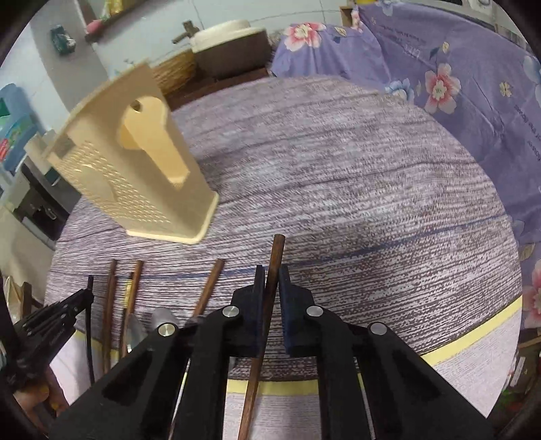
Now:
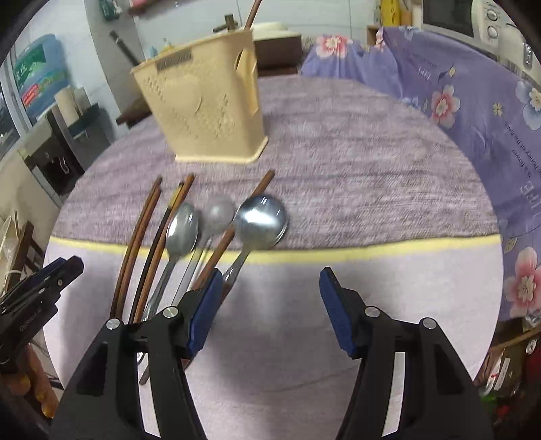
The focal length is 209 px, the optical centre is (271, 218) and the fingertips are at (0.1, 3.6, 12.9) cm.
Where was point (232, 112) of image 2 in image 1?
[147, 198]
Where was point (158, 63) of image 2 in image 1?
[55, 150]
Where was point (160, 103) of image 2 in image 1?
[81, 186]
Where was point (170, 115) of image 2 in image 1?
[96, 197]
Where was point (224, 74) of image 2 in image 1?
[111, 156]
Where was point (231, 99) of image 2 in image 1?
[136, 184]
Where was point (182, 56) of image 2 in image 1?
[66, 141]
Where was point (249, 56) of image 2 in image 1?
[154, 103]
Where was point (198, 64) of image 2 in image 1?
[84, 147]
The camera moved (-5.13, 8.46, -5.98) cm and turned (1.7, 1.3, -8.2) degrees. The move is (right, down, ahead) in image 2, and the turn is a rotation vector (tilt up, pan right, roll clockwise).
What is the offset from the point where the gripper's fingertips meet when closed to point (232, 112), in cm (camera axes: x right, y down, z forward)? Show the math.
Same point in image 1: (147, 198)
Lens distortion: too large to triangulate
Depth: about 19.3 cm
Right of the camera: about -4.1 cm
Down from the camera: about -10.9 cm
From the fingertips = (right, down, depth) - fingertips = (-4.1, -10.9, 19.3) - (0.1, 3.6, 12.9) = (-4.2, -14.5, 6.4) cm
Between the fingers? no
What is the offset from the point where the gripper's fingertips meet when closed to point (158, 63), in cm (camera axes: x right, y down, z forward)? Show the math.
Same point in image 1: (55, 150)
Lens distortion: too large to triangulate
Depth: about 14.9 cm
Right of the camera: about -11.9 cm
Down from the camera: about -16.3 cm
From the fingertips = (right, down, depth) - fingertips = (-11.9, -16.3, 14.9) - (0.1, 3.6, 12.9) = (-12.0, -19.9, 2.0) cm
Between the fingers? no
